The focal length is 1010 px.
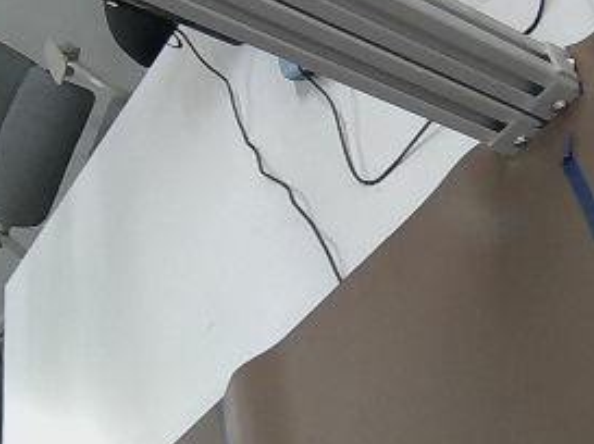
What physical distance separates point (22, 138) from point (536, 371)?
2.063m

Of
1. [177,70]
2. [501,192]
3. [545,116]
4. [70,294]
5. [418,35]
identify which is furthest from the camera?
[70,294]

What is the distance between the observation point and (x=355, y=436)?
737 millimetres

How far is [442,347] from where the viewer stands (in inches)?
26.62

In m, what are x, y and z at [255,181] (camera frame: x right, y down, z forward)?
(-0.049, -0.048, 1.206)

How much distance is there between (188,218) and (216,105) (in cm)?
15.6

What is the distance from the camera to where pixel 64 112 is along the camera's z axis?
8.048ft

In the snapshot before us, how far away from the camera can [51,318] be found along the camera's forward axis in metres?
1.784

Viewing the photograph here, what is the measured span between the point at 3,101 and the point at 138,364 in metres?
1.265

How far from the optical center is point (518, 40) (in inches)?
22.22

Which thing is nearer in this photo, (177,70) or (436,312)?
(436,312)

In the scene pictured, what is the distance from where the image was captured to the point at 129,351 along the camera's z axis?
1.431 meters

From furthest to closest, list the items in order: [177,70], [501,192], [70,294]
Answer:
1. [70,294]
2. [177,70]
3. [501,192]

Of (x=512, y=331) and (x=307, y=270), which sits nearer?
(x=512, y=331)

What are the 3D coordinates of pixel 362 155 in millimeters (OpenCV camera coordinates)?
(66, -66, 1020)

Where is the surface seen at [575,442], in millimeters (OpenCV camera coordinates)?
(156, 124, 559)

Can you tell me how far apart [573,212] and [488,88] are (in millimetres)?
94

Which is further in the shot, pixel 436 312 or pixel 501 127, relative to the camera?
pixel 436 312

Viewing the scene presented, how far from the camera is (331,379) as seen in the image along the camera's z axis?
78.2 centimetres

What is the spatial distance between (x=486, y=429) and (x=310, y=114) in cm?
57.7

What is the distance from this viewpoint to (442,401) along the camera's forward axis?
66.3 cm

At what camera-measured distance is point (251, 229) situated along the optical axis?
1189 millimetres

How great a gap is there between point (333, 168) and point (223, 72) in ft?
1.191
